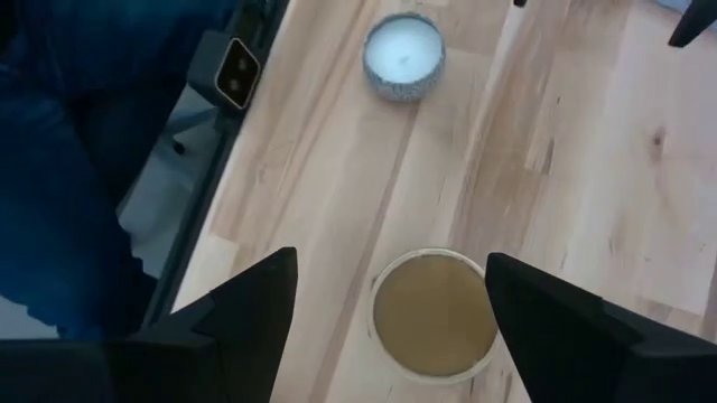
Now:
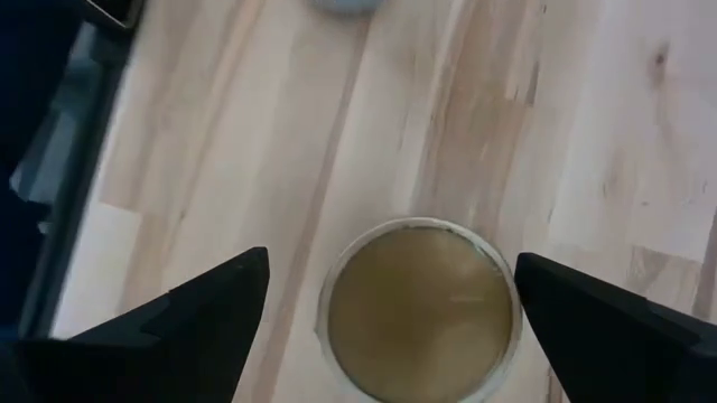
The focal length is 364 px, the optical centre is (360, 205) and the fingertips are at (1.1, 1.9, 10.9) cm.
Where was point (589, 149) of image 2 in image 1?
[597, 212]
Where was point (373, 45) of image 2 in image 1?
[420, 126]
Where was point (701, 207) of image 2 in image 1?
[700, 266]
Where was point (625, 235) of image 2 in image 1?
[631, 286]
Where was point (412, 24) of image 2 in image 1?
[451, 111]
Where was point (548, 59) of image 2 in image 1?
[561, 139]
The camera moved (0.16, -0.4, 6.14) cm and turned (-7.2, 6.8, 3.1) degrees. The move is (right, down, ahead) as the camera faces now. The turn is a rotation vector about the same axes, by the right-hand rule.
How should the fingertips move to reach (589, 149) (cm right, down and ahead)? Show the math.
Same point in image 1: (597, 212)
Lens distortion: small
With the camera's turn undone = (597, 212) rotated by (7.2, -6.8, -3.1) degrees = (540, 156)
Parallax in x = 540 − 589 = -49 px
Pixels from centre = 540 − 360 = 180 px
Depth = (focal length × move right − pixels from centre × move ahead) / parallax = (364 × 0.16 − 180 × 6.14) / (-49) = (58.24 − 1105.2) / (-49) = -1046.96 / (-49) = 21.4 cm
Right of the camera = (x − centre x) × depth / focal length = (589 − 360) × 21.4 / 364 = 13.5 cm
Down from the camera = (y − centre y) × depth / focal length = (149 − 205) × 21.4 / 364 = -3.3 cm
Offset = (right, down, depth) − fingertips = (13.5, -3.3, 21.4) − (1.1, 1.9, 10.9) = (12.4, -5.2, 10.5) cm
If I closed now, would that point be between the fingertips? no
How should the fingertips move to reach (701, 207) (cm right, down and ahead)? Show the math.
Same point in image 1: (700, 266)
Lens distortion: small
With the camera's turn undone = (700, 266) rotated by (7.2, -6.8, -3.1) degrees = (626, 201)
Parallax in x = 626 − 701 = -75 px
Pixels from centre = 626 − 360 = 266 px
Depth = (focal length × move right − pixels from centre × move ahead) / parallax = (364 × 0.16 − 266 × 6.14) / (-75) = (58.24 − 1633.24) / (-75) = -1575 / (-75) = 21.0 cm
Right of the camera ≈ 19.9 cm
Down from the camera ≈ 0.1 cm
Offset = (right, down, depth) − fingertips = (19.9, 0.1, 21.0) − (1.1, 1.9, 10.9) = (18.8, -1.8, 10.1) cm
If I closed now, would that point be between the fingertips? no
